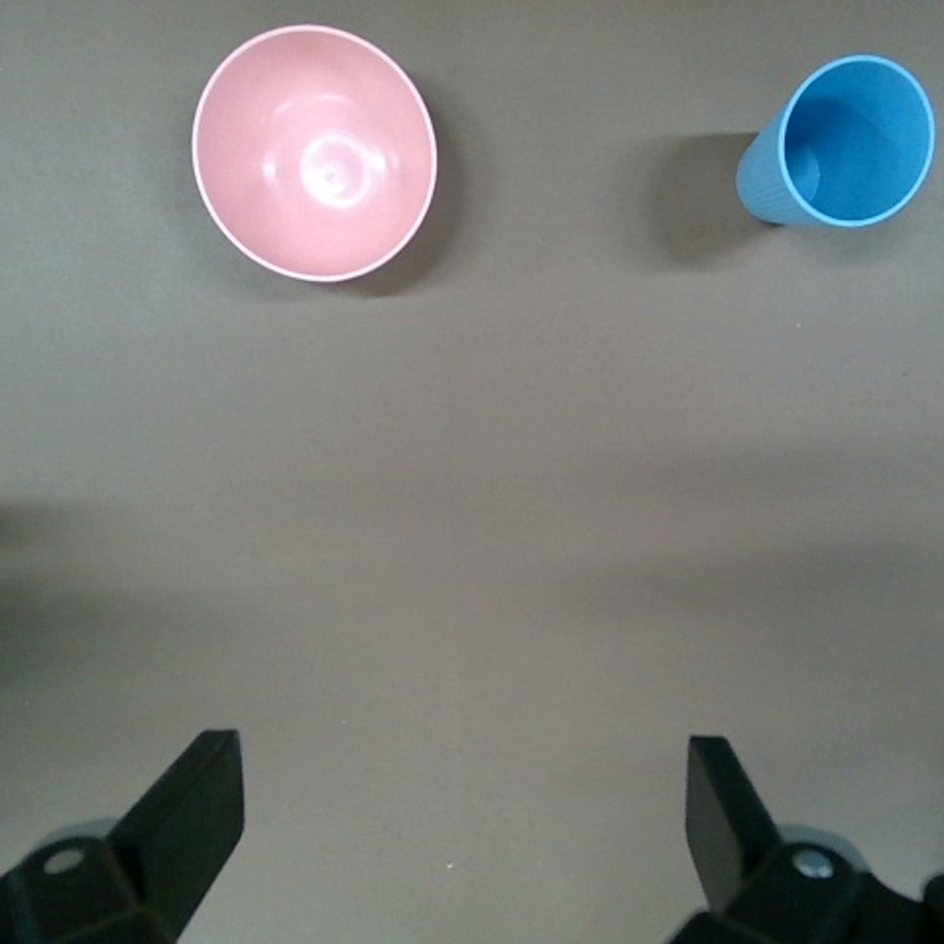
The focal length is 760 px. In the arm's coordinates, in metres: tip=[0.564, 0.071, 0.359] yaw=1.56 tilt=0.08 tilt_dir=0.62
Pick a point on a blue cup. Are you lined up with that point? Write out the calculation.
Blue cup: at (842, 158)
Going straight down, the gripper lands at: (476, 468)
Error right in the picture ≈ 0.230 m
Error up in the picture ≈ 0.195 m
Picture right, in the arm's axes = (cos(yaw), sin(yaw)) = (cos(1.56), sin(1.56)) = (0.011, 1.000)
Picture up, in the arm's axes = (-sin(yaw), cos(yaw)) = (-1.000, 0.011)
Move = error right × picture right + error up × picture up = 0.230 × (0.011, 1.000) + 0.195 × (-1.000, 0.011) = (-0.192, 0.232) m
Goal = tip + move = (0.564, 0.071) + (-0.192, 0.232) = (0.372, 0.303) m
Length of the move = √((-0.192)² + 0.232²) = 0.301 m
Lined up (within 0.02 m)? 0.301 ≥ 0.02, so no
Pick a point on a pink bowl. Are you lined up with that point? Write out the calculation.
Pink bowl: at (313, 132)
Going straight down, the gripper lands at: (476, 468)
Error right in the picture ≈ -0.093 m
Error up in the picture ≈ 0.213 m
Picture right, in the arm's axes = (cos(yaw), sin(yaw)) = (cos(1.56), sin(1.56)) = (0.011, 1.000)
Picture up, in the arm's axes = (-sin(yaw), cos(yaw)) = (-1.000, 0.011)
Move = error right × picture right + error up × picture up = -0.093 × (0.011, 1.000) + 0.213 × (-1.000, 0.011) = (-0.214, -0.091) m
Goal = tip + move = (0.564, 0.071) + (-0.214, -0.091) = (0.350, -0.020) m
Length of the move = √((-0.214)² + (-0.091)²) = 0.233 m
Lined up (within 0.02 m)? 0.233 ≥ 0.02, so no
